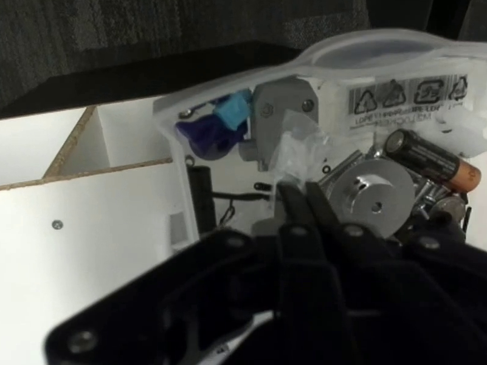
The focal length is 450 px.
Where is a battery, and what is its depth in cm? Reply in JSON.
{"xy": [411, 151], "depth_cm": 20.9}
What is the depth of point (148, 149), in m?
0.62
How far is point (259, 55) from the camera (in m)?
0.84
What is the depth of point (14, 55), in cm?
100.5
